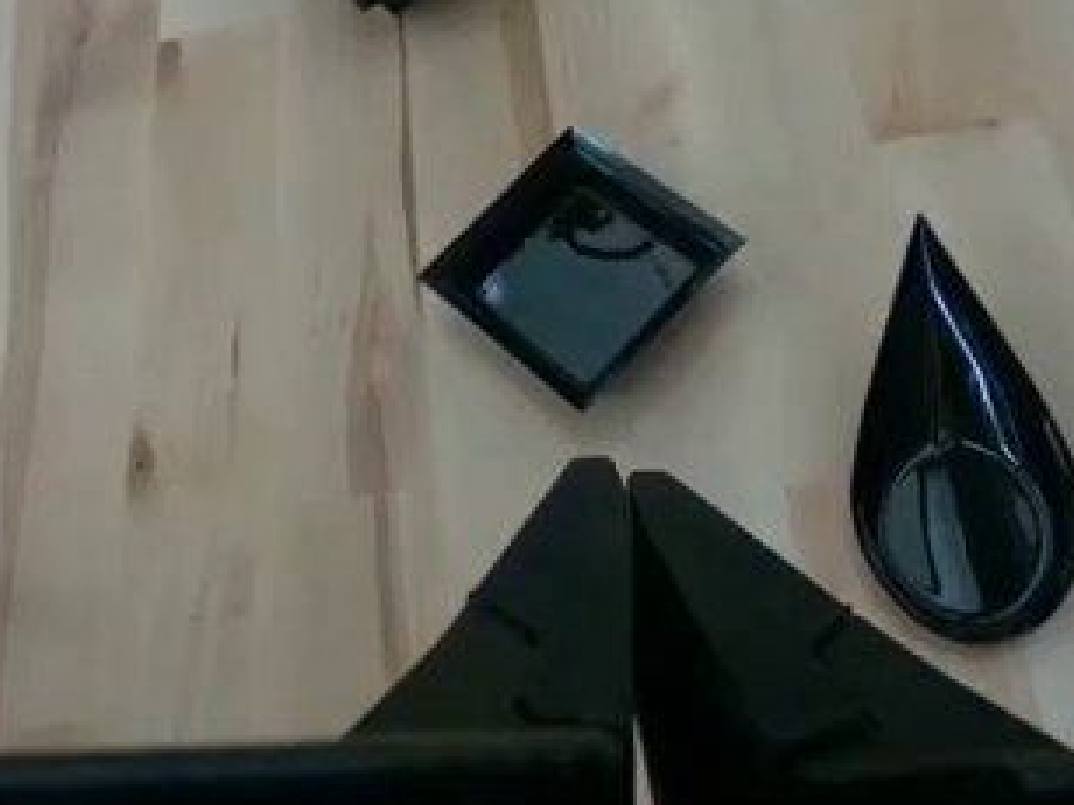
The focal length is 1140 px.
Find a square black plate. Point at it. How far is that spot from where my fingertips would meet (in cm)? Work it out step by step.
Where the fingertips would meet: at (639, 516), depth ≈ 11.0 cm
Square black plate: at (575, 267), depth ≈ 30.6 cm
Ahead = object depth - fingertip depth = 30.6 - 11.0 = 19.6 cm
Right of the fingertips ≈ 0.1 cm
Down from the fingertips ≈ -3.3 cm
Straight-line distance = √(ahead² + right² + down²) = √(19.6² + 0.1² + (-3.3)²) = 19.9 cm
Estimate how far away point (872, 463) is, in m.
0.263
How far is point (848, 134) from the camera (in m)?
0.316
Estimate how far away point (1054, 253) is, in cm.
28.8
